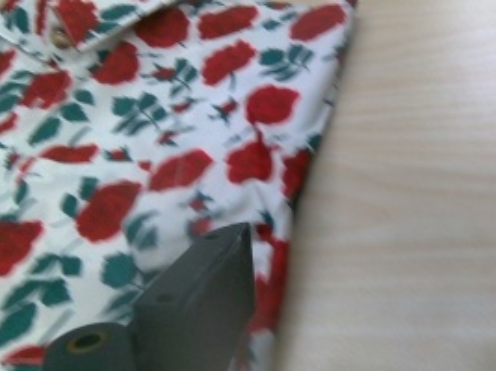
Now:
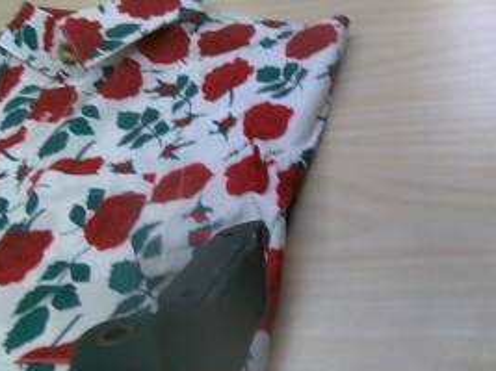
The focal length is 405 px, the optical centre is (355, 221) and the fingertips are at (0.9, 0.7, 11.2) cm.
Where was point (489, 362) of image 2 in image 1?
out of view
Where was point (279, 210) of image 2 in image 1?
[285, 199]
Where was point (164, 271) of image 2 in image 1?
[159, 265]
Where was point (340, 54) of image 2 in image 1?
[348, 36]
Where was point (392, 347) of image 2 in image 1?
[408, 348]
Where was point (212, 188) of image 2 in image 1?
[213, 175]
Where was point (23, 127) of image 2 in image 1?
[13, 113]
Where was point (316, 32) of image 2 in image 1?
[322, 14]
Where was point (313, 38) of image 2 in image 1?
[318, 19]
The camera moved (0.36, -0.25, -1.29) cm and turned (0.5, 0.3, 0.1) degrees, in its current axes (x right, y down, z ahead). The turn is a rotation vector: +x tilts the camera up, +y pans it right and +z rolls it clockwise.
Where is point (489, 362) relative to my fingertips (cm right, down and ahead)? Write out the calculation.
In image 1: out of view, so can't triangulate
Depth by eye ≈ 14.0 cm
Right of the camera = (x - centre x) * depth / focal length = (489 - 355) * 14.0 / 405 = 4.6 cm
Down from the camera = (y - centre y) * depth / focal length = (362 - 221) * 14.0 / 405 = 4.9 cm
Offset = (right, down, depth) - fingertips = (4.6, 4.9, 14.0) - (0.9, 0.7, 11.2) = (3.7, 4.2, 2.8) cm
If I closed now, would that point be between the fingertips? no
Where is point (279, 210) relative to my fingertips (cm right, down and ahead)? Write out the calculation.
In image 1: (285, 199)
Lens distortion: small
With the camera's turn undone = (285, 199) rotated by (-0.5, -0.3, -0.1) degrees = (283, 203)
Shift in y = 203 - 210 = -7 px, too small to triangulate
Depth by eye ≈ 17.2 cm
Right of the camera = (x - centre x) * depth / focal length = (279 - 355) * 17.2 / 405 = -3.2 cm
Down from the camera = (y - centre y) * depth / focal length = (210 - 221) * 17.2 / 405 = -0.5 cm
Offset = (right, down, depth) - fingertips = (-3.2, -0.5, 17.2) - (0.9, 0.7, 11.2) = (-4.1, -1.2, 6.0) cm
If I closed now, would that point be between the fingertips? no
